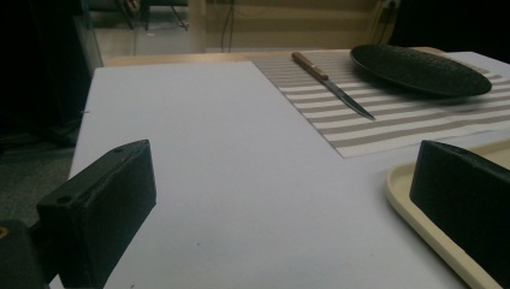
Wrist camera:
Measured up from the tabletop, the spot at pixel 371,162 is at 0 mm.
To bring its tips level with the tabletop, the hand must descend 85 mm.
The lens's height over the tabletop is 154 mm.
